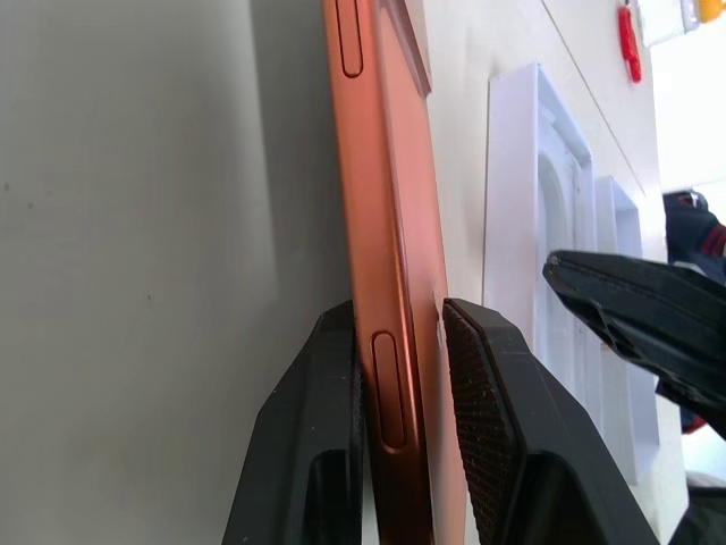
Q: Does the photo show a phone? Yes or no?
A: Yes.
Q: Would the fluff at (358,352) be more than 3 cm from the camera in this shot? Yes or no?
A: No fluff in view, so I can't say.
